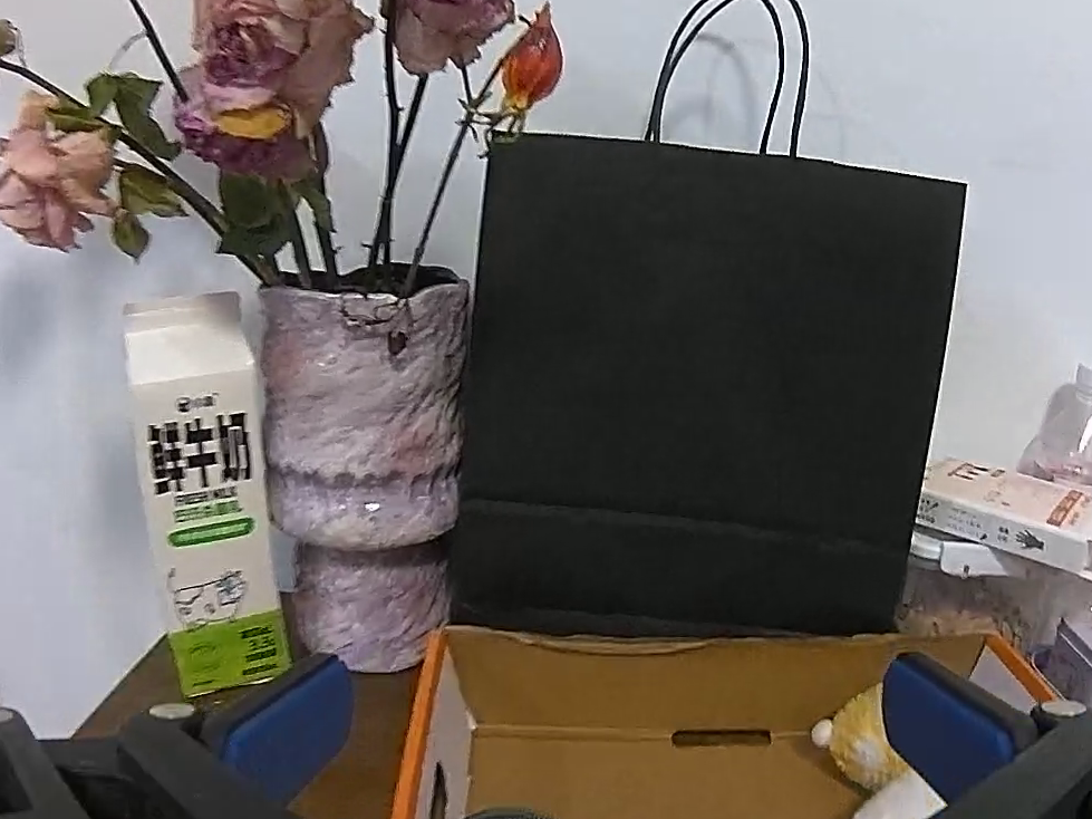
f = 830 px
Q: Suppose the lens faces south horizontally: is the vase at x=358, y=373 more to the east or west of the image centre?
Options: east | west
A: east
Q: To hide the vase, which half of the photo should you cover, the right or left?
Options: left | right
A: left
